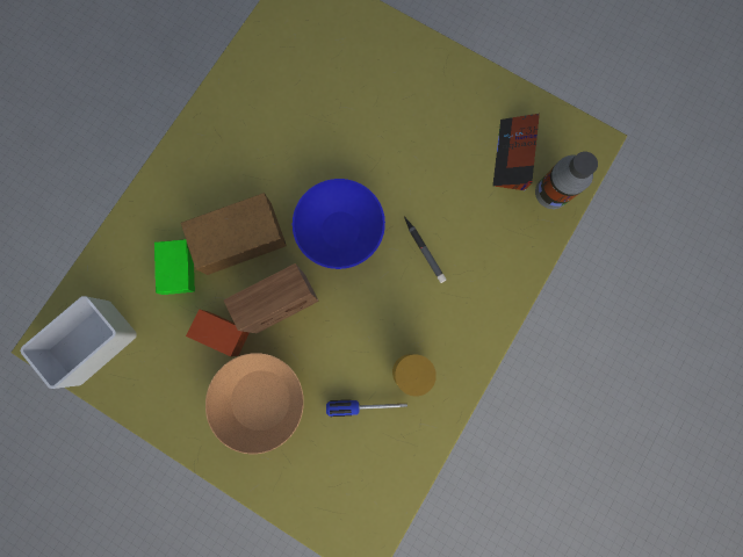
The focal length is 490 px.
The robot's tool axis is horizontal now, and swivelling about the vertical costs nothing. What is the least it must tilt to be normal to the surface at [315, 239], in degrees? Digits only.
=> 53
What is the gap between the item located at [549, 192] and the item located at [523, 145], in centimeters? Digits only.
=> 1.5
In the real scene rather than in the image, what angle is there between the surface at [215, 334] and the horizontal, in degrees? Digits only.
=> 0
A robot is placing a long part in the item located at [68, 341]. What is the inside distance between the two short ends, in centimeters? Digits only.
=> 9.8
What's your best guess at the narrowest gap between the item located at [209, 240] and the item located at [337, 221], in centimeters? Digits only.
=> 1.7
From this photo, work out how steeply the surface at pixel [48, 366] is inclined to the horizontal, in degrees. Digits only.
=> 90
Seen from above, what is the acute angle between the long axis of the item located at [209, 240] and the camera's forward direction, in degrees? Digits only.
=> 70
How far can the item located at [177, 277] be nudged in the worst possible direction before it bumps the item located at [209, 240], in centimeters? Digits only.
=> 0.5
